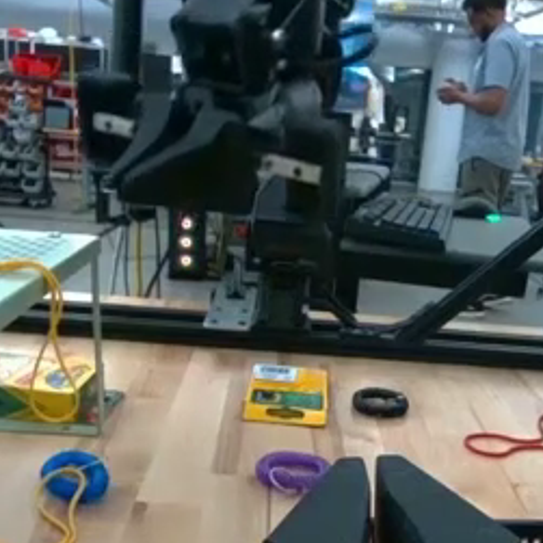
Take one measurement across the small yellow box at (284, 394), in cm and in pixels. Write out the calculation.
Physical size: about 7.3 cm
Endpoints: (248, 391), (327, 399)
Apparent size = sqrt((327 - 248)^2 + (399 - 391)^2) = 79 px
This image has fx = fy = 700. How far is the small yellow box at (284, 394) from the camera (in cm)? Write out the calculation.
Distance from the camera = focal length * physical size / apparent size = 700 * 7.3 / 79 = 64.7 cm
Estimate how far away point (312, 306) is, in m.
0.812
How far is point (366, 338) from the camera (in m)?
0.791
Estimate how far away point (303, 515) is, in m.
0.082
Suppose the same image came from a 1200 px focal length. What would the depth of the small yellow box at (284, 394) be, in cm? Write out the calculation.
Distance from the camera = focal length * physical size / apparent size = 1200 * 7.3 / 79 = 110.9 cm
